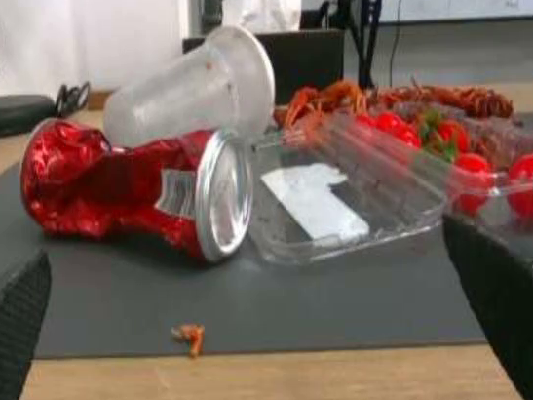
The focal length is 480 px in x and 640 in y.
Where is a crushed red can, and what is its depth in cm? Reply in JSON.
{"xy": [183, 188], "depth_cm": 24.8}
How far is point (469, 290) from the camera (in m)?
0.108
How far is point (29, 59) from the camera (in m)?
0.777
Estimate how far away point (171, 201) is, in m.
0.254
